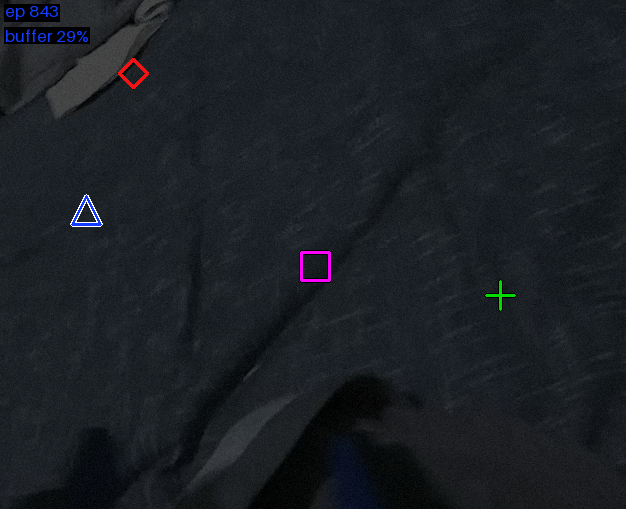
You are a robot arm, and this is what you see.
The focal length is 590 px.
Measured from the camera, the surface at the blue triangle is 12.2 inches away.
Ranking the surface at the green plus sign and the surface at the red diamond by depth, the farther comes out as the surface at the red diamond.
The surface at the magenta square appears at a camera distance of 8.3 inches.
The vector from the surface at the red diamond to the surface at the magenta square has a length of 10.4 inches.
